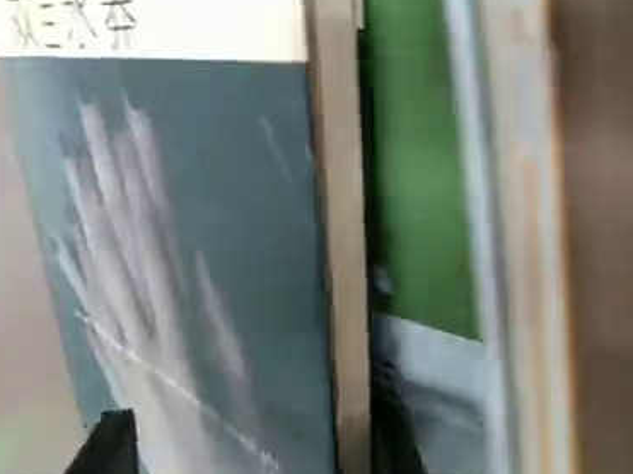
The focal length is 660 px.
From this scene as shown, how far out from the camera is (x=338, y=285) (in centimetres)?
12.9

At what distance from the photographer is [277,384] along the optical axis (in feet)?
0.50

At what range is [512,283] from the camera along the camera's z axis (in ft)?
0.46

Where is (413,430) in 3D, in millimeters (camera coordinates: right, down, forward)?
(22, 44, 154)

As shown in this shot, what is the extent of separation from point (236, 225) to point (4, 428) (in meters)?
0.55

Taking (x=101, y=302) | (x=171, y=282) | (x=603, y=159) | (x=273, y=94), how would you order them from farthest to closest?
(x=101, y=302) > (x=171, y=282) > (x=603, y=159) > (x=273, y=94)

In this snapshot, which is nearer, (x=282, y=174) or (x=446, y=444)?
(x=282, y=174)

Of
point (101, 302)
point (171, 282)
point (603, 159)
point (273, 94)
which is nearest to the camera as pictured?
point (273, 94)

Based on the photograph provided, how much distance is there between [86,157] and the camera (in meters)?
0.19

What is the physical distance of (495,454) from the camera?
0.458 feet

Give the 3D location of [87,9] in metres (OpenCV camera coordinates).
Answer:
(-0.059, -0.059, 0.165)

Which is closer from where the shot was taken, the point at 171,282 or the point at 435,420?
the point at 435,420

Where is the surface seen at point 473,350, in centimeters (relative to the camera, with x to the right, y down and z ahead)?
(3.1, 2.2, 13.4)

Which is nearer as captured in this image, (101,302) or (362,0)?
(362,0)

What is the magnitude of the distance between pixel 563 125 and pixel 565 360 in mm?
58

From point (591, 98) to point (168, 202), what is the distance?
101mm

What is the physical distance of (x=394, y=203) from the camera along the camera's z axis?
0.444 ft

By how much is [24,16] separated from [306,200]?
5.07 inches

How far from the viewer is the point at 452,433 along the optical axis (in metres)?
0.14

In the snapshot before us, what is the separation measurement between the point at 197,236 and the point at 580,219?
0.294 feet

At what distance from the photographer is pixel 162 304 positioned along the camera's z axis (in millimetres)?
184

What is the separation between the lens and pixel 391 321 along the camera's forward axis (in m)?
0.15

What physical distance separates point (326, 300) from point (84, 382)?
163 millimetres
